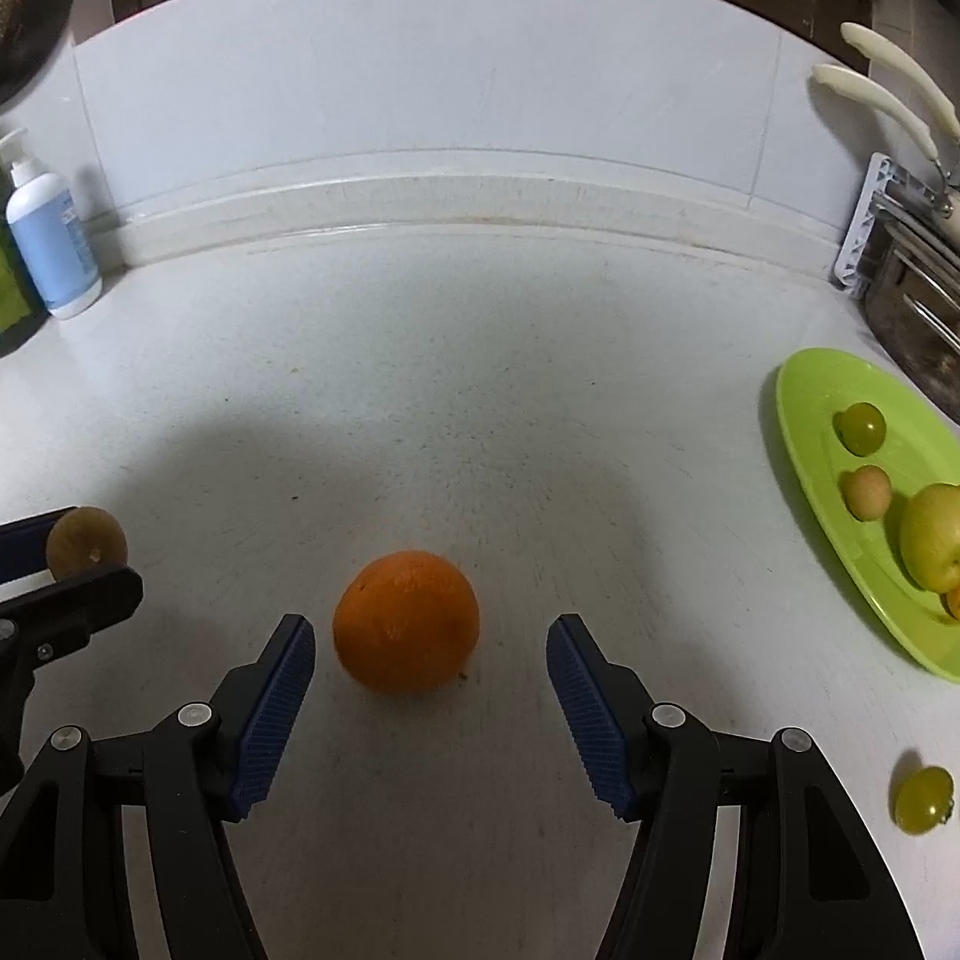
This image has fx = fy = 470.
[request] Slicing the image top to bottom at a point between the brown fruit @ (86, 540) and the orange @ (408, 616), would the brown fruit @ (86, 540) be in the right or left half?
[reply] left
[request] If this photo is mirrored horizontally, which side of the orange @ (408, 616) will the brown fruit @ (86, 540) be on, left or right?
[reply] right
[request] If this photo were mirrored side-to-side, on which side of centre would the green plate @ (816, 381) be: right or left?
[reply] left
